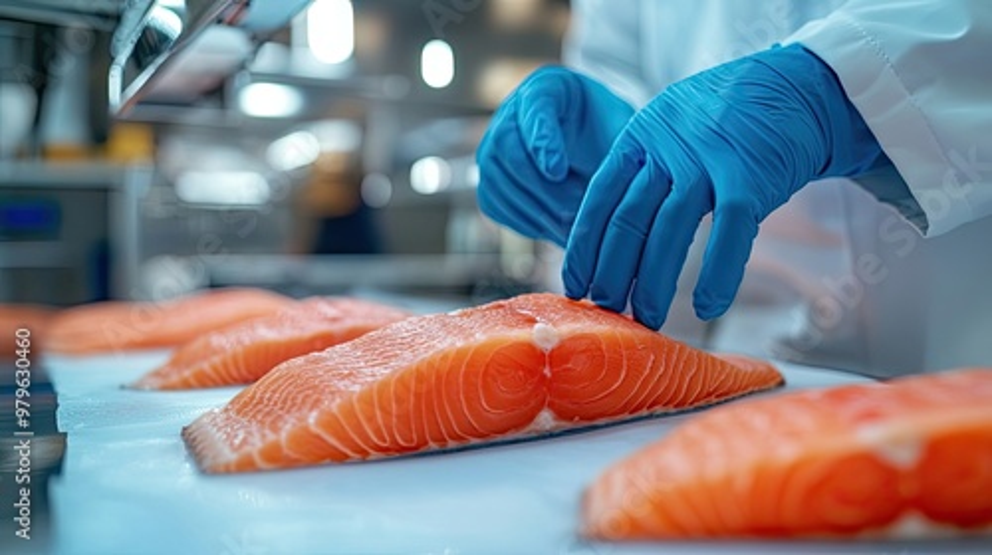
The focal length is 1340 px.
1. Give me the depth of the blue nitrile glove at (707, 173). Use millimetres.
687 mm
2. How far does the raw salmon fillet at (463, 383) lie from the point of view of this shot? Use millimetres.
625 mm
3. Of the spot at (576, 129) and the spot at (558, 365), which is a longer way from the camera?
the spot at (576, 129)
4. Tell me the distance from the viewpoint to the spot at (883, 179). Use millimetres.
775 mm
